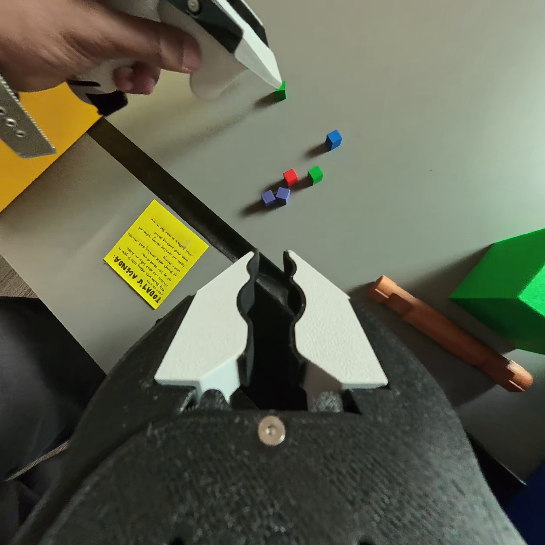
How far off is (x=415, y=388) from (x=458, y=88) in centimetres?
27.5

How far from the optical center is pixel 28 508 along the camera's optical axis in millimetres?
195

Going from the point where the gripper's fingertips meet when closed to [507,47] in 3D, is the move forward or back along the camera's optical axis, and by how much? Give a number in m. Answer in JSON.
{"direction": "forward", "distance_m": 0.051}

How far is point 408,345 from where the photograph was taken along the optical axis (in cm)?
18.6

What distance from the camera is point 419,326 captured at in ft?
0.572

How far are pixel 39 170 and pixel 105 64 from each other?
0.160m

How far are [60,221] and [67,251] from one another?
0.115 feet

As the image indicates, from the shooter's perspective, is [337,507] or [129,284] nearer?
[337,507]

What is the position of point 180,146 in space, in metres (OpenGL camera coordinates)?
(-0.093, 0.127, -0.232)

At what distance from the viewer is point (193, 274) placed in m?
0.215

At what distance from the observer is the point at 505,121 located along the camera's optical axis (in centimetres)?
19.7

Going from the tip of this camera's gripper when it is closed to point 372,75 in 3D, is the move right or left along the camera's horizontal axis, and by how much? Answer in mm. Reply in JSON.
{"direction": "right", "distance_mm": 95}

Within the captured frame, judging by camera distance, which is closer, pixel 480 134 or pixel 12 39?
pixel 12 39

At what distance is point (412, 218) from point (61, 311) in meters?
0.342

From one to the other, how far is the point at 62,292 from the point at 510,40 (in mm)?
479

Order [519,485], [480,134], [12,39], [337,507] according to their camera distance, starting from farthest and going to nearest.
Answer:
[480,134], [519,485], [12,39], [337,507]

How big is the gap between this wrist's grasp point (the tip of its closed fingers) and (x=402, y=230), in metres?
0.123

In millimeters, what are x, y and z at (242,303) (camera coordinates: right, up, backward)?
(-13, -13, -96)

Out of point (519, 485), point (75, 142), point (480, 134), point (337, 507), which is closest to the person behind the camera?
point (337, 507)

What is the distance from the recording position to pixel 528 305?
12.6 cm

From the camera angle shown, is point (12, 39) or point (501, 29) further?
point (501, 29)

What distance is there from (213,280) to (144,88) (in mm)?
170

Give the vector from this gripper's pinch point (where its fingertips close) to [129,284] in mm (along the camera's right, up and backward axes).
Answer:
(-138, -26, -68)

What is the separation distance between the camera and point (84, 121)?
23.6 cm

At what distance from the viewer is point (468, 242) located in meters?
0.190

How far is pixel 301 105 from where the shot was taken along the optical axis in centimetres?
22.1

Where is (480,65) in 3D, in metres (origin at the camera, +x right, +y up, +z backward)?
(0.186, 0.186, -0.205)
